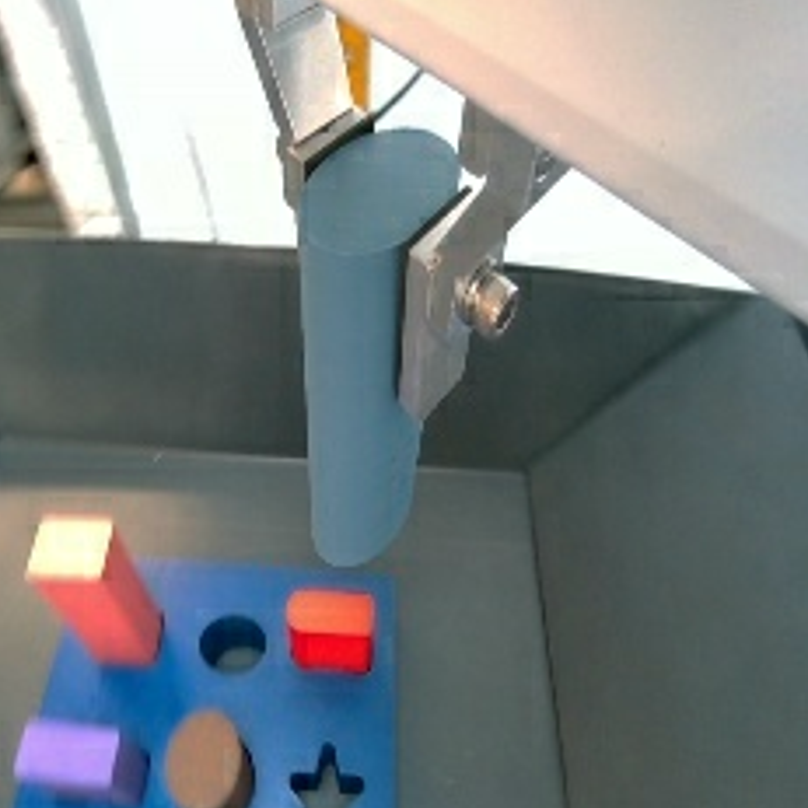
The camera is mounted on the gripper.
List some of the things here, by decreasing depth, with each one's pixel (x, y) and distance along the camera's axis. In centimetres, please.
red rectangular block: [330, 631], 32.4 cm
purple block: [71, 760], 28.8 cm
red rectangular block: [82, 564], 28.5 cm

